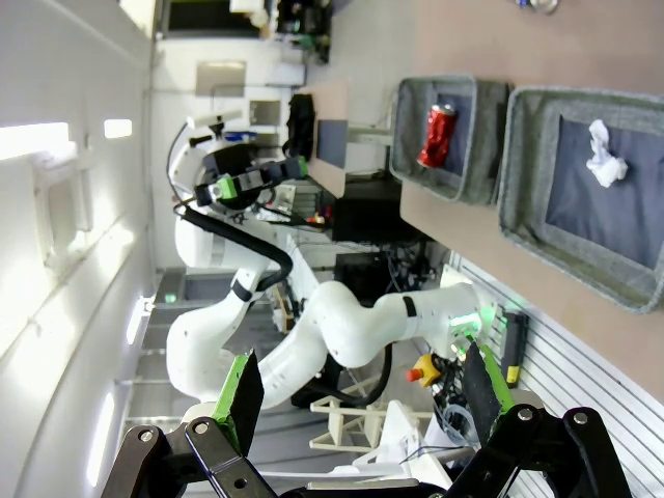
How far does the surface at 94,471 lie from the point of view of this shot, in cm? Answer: 221.0 cm
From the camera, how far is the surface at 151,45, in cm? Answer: 484.1 cm
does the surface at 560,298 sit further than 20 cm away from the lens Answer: yes
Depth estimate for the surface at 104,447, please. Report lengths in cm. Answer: 247.0 cm
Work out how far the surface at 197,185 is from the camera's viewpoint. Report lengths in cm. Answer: 53.4 cm
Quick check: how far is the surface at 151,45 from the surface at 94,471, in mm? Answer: 5695 mm
